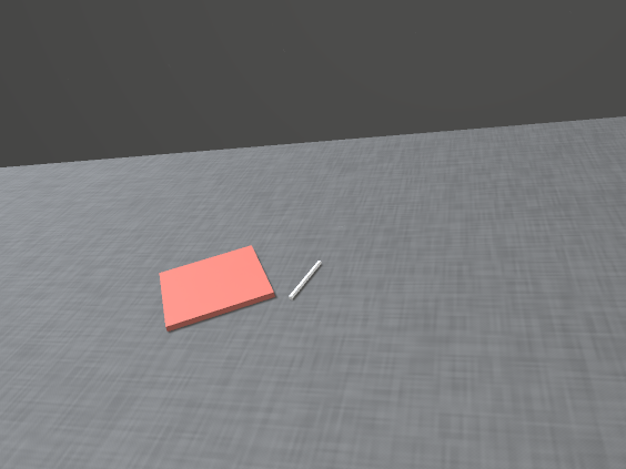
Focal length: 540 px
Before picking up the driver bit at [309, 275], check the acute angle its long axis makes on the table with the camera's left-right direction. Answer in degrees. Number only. 63
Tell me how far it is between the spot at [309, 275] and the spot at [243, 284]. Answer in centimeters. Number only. 5.2
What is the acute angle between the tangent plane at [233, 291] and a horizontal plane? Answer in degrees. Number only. 0
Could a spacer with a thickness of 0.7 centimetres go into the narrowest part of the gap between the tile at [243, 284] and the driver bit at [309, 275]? Yep
